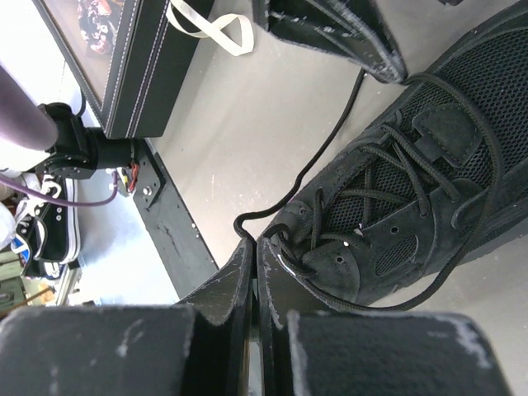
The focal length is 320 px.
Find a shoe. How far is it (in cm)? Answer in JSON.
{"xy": [430, 185], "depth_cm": 15.1}
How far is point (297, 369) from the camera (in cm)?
3.1
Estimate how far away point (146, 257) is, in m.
0.545
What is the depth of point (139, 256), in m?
0.562
